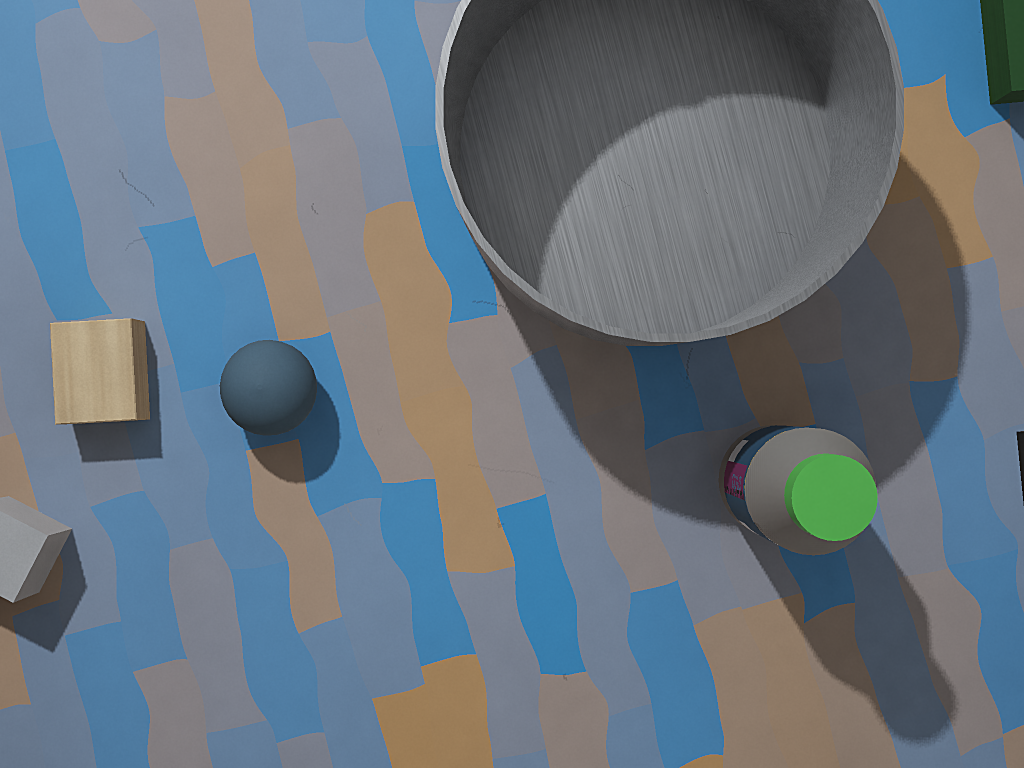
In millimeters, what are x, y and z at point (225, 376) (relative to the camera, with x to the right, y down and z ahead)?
(-117, -3, 552)

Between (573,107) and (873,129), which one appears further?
(573,107)

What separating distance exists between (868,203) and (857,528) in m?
0.121

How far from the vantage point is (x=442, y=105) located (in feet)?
1.610

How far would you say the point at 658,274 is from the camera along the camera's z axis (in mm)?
581

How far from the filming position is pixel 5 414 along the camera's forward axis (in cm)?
58.4

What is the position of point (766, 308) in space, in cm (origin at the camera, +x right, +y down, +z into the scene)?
(9.6, -2.8, 51.2)

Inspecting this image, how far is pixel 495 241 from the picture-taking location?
581mm

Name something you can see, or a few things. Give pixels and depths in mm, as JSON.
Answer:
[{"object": "bottle", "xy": [799, 487], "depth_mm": 474}]

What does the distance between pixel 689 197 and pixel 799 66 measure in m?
0.073

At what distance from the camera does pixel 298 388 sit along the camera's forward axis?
551mm

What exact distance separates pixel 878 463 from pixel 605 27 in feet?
0.725

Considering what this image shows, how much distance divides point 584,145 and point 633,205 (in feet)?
0.109

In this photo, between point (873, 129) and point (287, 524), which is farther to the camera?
point (287, 524)

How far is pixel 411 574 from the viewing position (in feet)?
1.913

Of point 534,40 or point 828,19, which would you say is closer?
point 828,19

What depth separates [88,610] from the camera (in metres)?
0.583

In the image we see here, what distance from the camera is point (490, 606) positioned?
0.583 m
